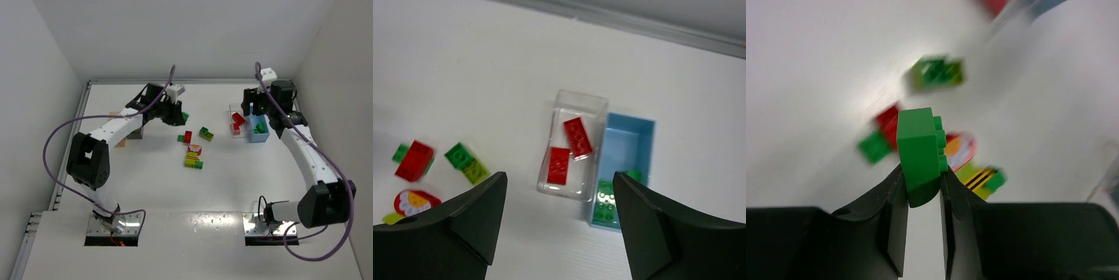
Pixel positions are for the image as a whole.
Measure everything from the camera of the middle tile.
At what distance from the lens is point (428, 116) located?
41.4cm

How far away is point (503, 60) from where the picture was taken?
0.441m

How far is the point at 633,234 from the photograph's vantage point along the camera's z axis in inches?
4.27

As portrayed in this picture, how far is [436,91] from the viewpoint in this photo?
42.5 centimetres

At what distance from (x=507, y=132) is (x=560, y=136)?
9.5cm

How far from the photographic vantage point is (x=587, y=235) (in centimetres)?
37.1

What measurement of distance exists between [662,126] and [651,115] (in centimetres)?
2.8

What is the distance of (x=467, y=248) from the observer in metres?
0.087

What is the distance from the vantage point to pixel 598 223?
1.058ft

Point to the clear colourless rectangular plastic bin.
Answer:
(577, 100)

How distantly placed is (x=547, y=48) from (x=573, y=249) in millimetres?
369

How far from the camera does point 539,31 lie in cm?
45.7

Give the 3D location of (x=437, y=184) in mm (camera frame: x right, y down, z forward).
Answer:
(-214, 71, 387)

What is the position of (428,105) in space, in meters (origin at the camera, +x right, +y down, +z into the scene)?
(-0.249, -0.068, 0.419)

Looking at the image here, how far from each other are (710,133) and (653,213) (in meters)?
0.404

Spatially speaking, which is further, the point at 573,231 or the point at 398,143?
the point at 398,143

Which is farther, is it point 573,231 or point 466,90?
point 466,90

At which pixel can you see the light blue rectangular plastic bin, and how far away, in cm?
(629,129), 39.6 cm

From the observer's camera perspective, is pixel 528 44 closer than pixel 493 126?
No
